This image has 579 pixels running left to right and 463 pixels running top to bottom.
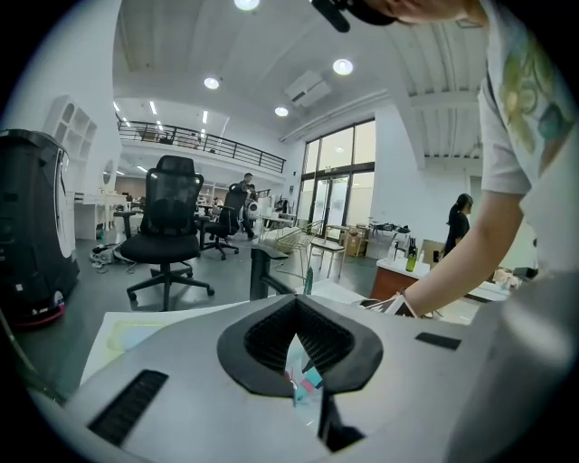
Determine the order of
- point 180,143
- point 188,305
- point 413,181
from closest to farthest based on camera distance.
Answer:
point 188,305 < point 413,181 < point 180,143

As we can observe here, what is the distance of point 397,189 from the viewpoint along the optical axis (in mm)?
2640

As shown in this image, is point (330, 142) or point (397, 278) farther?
point (330, 142)

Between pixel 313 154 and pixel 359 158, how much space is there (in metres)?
2.164

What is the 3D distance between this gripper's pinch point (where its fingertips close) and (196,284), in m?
1.118

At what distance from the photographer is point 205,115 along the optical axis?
3.898 m

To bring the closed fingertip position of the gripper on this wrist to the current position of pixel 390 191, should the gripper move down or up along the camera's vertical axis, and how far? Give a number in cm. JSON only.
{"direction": "up", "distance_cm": 98.4}

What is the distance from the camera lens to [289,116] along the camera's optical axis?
4.578m

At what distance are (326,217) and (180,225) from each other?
14.228ft

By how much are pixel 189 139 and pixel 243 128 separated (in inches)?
86.74

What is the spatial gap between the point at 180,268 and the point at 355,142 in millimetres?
5168

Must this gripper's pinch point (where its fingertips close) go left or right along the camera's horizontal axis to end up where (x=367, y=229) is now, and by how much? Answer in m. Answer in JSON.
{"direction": "right", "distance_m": 1.808}

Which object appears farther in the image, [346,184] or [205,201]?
[205,201]

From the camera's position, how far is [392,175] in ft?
8.912

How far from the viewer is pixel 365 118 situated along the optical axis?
10.631ft

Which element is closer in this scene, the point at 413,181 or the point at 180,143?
the point at 413,181

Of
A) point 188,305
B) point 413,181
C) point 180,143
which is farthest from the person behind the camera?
point 180,143

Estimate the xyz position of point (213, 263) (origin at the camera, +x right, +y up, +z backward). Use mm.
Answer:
(-938, -400, -1478)

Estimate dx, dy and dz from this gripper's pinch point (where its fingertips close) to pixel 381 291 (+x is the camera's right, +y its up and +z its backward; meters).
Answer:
(0.668, -0.411, -0.762)

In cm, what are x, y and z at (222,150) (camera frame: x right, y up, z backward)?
(-263.4, 302.9, -442.8)

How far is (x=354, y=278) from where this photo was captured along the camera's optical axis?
1.796 metres

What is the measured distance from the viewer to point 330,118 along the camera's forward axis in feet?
12.538

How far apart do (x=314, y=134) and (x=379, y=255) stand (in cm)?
498.5

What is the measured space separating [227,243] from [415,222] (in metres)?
3.655

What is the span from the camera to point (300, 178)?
5532 millimetres

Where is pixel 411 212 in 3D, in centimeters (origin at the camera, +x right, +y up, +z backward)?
(262.3, 37.9, -242.5)

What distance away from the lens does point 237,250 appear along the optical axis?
1.947m
